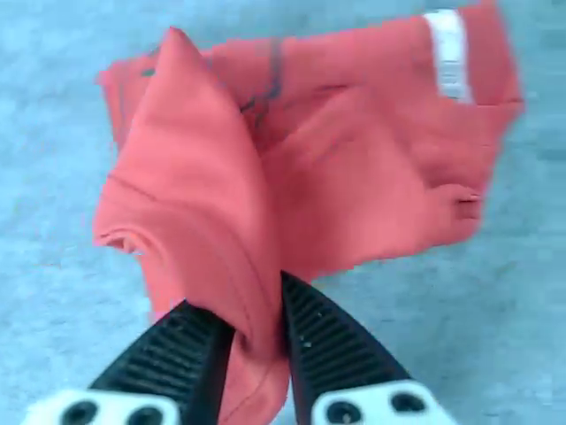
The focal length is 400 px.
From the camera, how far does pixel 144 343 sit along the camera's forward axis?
93 mm

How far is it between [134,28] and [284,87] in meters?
0.082

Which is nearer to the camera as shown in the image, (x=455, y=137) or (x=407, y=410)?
(x=407, y=410)

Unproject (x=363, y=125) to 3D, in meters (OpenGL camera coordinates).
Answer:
(0.041, 0.038, -0.182)

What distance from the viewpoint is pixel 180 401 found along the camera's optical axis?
0.078m

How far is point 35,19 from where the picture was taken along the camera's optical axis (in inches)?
7.83

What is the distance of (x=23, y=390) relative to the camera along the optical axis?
27.1 centimetres

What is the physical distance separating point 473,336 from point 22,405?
0.302m

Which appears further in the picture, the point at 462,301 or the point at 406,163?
the point at 462,301

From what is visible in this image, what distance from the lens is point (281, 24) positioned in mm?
196

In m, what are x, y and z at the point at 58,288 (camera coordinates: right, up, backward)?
(-0.130, -0.048, -0.245)

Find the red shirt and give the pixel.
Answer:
[354, 177]

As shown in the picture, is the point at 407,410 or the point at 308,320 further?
the point at 308,320

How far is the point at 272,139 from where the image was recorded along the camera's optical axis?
188 mm

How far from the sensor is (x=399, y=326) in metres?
0.248

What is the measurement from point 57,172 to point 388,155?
0.175 metres

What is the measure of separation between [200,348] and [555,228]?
221 mm

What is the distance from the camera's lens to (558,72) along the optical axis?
199 mm
